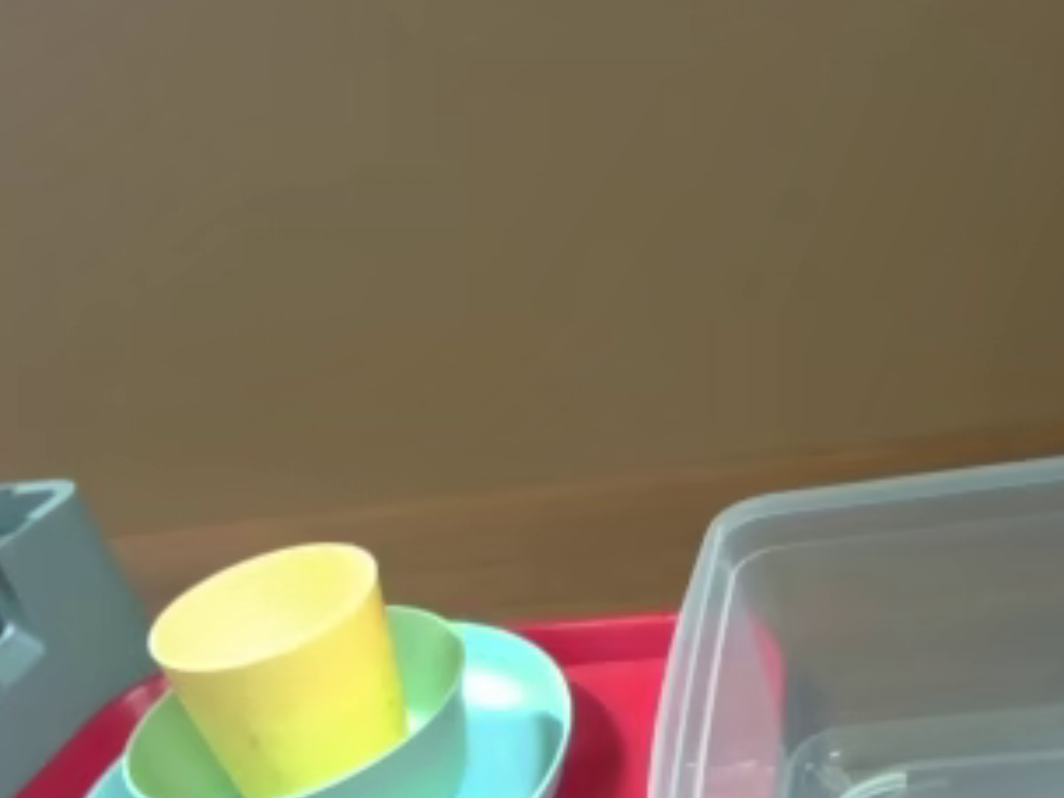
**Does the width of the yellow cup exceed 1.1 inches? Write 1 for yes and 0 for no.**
1

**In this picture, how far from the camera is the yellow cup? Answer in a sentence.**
From the viewpoint of this photo, the yellow cup is 13.3 inches away.

